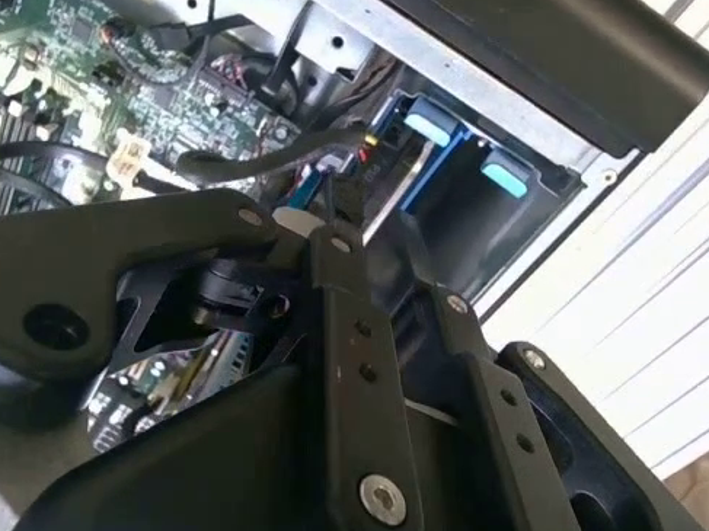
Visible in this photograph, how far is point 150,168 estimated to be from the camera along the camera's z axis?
1.196ft

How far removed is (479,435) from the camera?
83mm

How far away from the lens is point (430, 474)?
0.262 feet

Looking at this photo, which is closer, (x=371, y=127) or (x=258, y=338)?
(x=258, y=338)

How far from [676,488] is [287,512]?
69.6 centimetres

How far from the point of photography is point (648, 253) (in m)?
0.37

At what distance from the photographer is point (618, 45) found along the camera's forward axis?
0.16 meters

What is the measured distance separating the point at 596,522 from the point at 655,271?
324mm

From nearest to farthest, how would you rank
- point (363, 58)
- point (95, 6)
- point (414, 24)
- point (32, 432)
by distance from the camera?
1. point (32, 432)
2. point (414, 24)
3. point (363, 58)
4. point (95, 6)

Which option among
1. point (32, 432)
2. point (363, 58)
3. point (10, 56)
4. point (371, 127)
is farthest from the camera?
point (10, 56)

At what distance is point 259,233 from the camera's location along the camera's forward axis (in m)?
0.10

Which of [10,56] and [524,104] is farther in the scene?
[10,56]

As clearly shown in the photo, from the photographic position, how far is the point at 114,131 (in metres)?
0.36

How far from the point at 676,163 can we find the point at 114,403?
442 millimetres

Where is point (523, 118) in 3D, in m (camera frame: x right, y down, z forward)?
(0.051, -0.045, 0.173)

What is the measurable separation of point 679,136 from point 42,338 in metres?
0.36

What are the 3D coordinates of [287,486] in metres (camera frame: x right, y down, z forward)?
(-0.008, 0.026, 0.069)

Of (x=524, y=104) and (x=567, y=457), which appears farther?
(x=524, y=104)

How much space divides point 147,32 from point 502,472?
1.078ft

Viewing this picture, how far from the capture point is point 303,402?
0.08 meters

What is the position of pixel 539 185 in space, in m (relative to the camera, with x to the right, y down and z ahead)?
(0.064, -0.028, 0.199)

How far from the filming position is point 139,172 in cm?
23.4

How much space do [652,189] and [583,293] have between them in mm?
82
